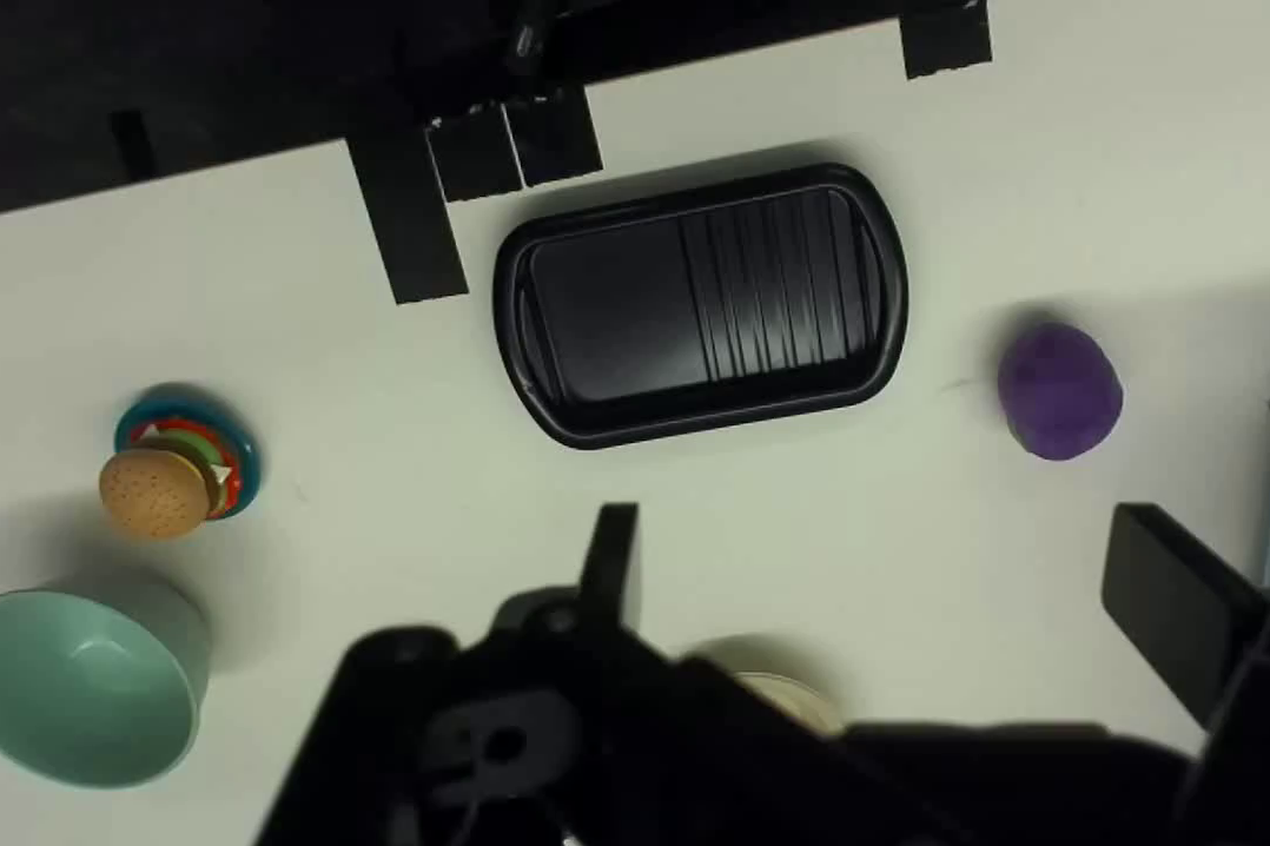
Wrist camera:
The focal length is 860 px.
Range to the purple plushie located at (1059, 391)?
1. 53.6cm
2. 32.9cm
1. 53.6cm
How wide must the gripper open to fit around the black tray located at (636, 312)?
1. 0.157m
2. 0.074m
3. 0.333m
1. 0.157m
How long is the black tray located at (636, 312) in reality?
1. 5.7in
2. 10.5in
2. 10.5in
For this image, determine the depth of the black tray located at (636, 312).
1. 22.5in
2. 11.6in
1. 22.5in
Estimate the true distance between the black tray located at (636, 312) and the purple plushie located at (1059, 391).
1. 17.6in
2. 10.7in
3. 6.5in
2. 10.7in
